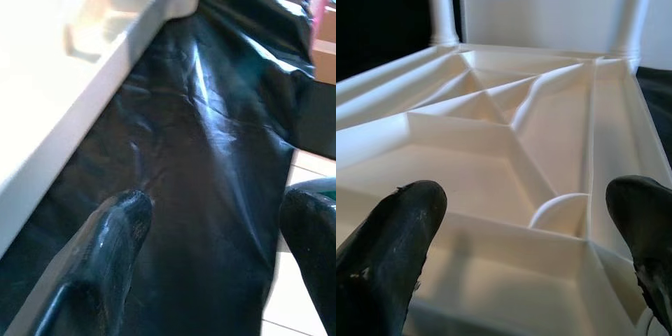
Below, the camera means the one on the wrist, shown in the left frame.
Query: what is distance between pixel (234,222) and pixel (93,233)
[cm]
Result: 8.8 cm
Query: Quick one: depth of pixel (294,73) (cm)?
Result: 21.5 cm
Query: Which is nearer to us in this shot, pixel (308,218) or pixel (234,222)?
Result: pixel (308,218)
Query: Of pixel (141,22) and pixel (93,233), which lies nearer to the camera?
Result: pixel (93,233)
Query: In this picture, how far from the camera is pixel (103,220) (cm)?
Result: 7.7 cm
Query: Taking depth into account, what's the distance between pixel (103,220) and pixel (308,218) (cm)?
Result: 5.8 cm
